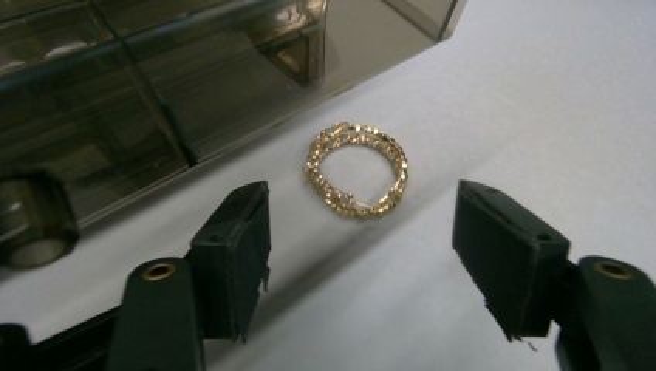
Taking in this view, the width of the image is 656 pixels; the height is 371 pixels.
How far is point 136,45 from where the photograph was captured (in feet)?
0.14

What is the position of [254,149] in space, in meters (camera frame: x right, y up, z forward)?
(-0.034, 0.017, 0.156)

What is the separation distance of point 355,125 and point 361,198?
0.04 m

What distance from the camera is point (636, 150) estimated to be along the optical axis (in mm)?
169

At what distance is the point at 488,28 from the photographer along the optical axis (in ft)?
0.71

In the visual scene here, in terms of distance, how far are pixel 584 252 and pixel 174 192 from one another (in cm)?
17.3

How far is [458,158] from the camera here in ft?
0.53

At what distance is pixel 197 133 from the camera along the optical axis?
61mm

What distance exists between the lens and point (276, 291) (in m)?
0.12

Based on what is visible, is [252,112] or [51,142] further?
[252,112]

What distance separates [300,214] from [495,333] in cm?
8.5

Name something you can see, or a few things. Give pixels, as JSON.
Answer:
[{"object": "gold bracelet", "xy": [358, 170]}]

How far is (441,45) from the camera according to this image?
0.672ft

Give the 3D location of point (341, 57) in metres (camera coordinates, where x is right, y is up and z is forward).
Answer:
(0.003, 0.027, 0.071)

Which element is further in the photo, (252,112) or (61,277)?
(61,277)

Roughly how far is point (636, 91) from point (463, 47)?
101 millimetres

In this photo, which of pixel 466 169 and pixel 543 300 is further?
pixel 466 169

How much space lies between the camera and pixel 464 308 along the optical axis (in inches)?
4.89
